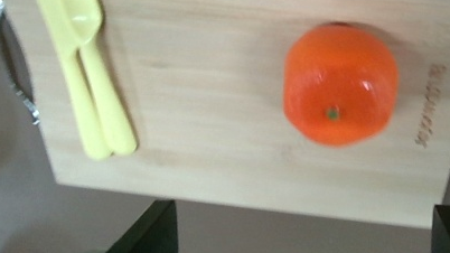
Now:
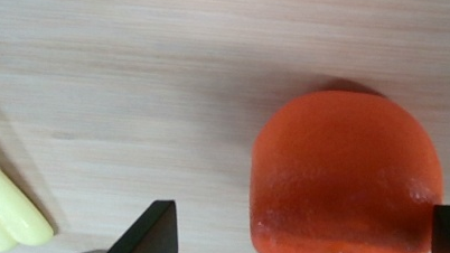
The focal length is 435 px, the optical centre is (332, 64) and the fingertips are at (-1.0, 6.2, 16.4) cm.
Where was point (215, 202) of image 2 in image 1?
[254, 119]
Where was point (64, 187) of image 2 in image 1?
[151, 108]
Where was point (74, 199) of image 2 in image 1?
[155, 118]
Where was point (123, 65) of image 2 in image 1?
[208, 13]
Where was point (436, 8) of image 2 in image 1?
out of view
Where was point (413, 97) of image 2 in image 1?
[384, 36]
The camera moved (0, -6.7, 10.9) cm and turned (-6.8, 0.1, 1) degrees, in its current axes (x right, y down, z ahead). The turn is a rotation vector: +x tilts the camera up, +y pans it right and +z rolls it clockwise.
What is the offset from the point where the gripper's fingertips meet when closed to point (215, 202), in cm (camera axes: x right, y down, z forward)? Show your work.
In image 1: (254, 119)
Lens distortion: small
With the camera's turn undone = (254, 119) rotated by (6.8, -0.1, -1) degrees = (254, 68)
Parallax in y = 68 - 202 = -134 px
Pixels from centre = 68 - 64 = 4 px
Depth = (focal length * move down - pixels from centre * move ahead) / parallax = (435 * (-6.7) - 4 * 10.9) / (-134) = (-2914.5 - 43.6) / (-134) = -2958.1 / (-134) = 22.1 cm
Right of the camera = (x - centre x) * depth / focal length = (215 - 332) * 22.1 / 435 = -5.9 cm
Down from the camera = (y - centre y) * depth / focal length = (202 - 64) * 22.1 / 435 = 7.0 cm
Offset = (right, down, depth) - fingertips = (-5.9, 7.0, 22.1) - (-1.0, 6.2, 16.4) = (-4.9, 0.8, 5.7) cm
Between the fingers? no
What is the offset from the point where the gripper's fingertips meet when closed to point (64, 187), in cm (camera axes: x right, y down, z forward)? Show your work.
In image 1: (151, 108)
Lens distortion: small
With the camera's turn undone = (151, 108) rotated by (6.8, -0.1, -1) degrees = (151, 59)
Parallax in y = 59 - 187 = -128 px
Pixels from centre = 59 - 64 = -5 px
Depth = (focal length * move down - pixels from centre * move ahead) / parallax = (435 * (-6.7) - (-5) * 10.9) / (-128) = (-2914.5 - (-54.5)) / (-128) = -2860 / (-128) = 22.3 cm
Right of the camera ≈ -13.9 cm
Down from the camera ≈ 6.4 cm
Offset = (right, down, depth) - fingertips = (-13.9, 6.4, 22.3) - (-1.0, 6.2, 16.4) = (-12.9, 0.2, 5.9) cm
Between the fingers? no
